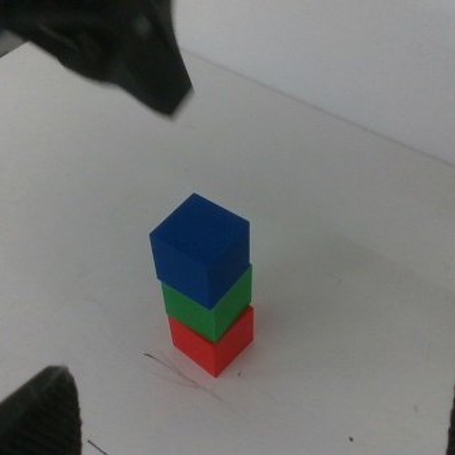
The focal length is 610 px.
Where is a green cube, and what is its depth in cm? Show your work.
Location: (209, 321)
Opposite edges: (172, 316), (250, 300)
Apparent size = sqrt((250 - 172)^2 + (316 - 300)^2) = 80 px
Real size ≈ 6.2 cm
Distance from the camera = focal length * real size / apparent size = 610 * 6.2 / 80 = 47.3 cm
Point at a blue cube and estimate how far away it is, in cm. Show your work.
Location: (200, 239)
Opposite edges: (159, 224), (242, 273)
Apparent size = sqrt((242 - 159)^2 + (273 - 224)^2) = 96 px
Real size ≈ 7.0 cm
Distance from the camera = focal length * real size / apparent size = 610 * 7.0 / 96 = 44.5 cm
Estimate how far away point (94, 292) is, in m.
0.567
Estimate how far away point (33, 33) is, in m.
0.271
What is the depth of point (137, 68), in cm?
25.1
